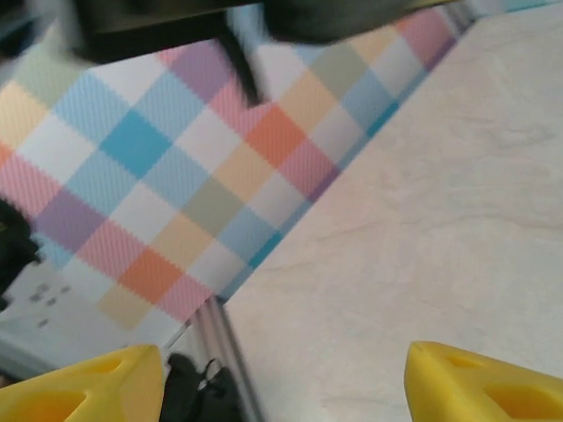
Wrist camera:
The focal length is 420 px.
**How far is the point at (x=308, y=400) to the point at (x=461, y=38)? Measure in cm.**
67.3

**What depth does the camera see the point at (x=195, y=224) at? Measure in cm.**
76.7

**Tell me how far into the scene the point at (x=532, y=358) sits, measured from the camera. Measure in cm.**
33.8

